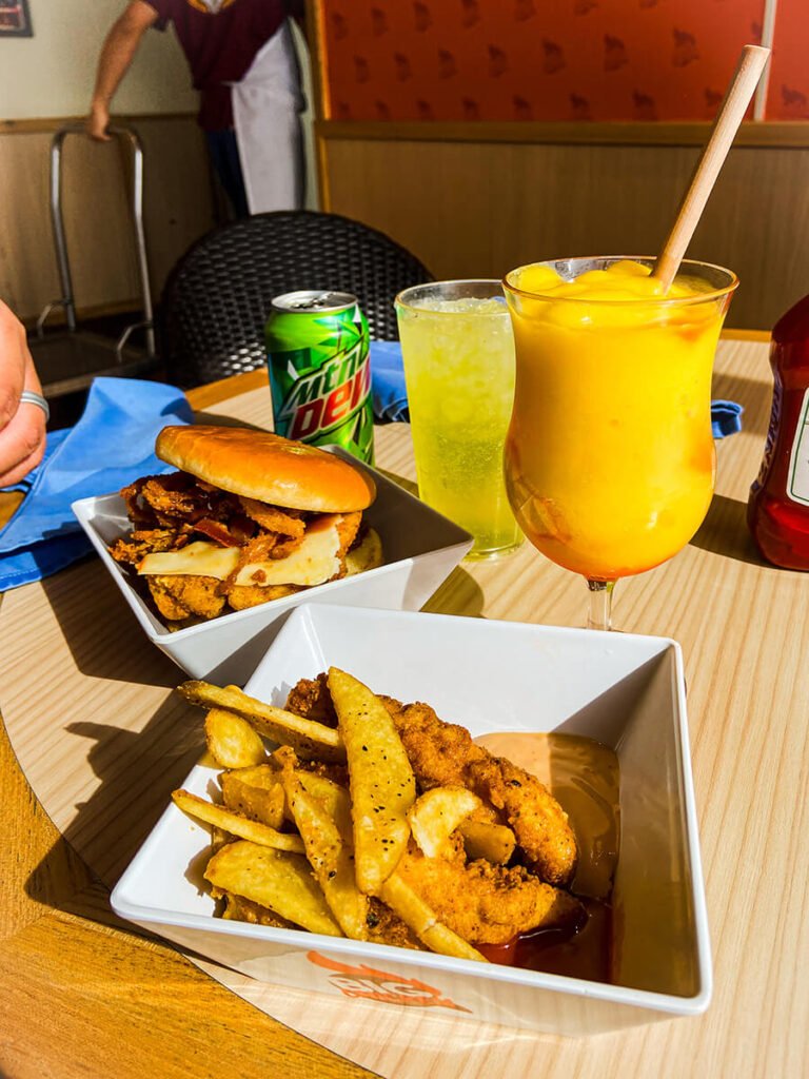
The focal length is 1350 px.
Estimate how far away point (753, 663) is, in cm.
56.3
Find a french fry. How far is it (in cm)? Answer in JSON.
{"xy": [373, 779], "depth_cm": 43.4}
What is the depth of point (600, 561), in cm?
53.7
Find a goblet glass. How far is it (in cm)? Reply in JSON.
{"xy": [611, 412], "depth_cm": 51.8}
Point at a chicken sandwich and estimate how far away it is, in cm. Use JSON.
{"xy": [243, 522], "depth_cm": 59.3}
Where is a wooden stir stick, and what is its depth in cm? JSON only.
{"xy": [712, 160], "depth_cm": 48.9}
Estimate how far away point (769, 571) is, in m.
0.636
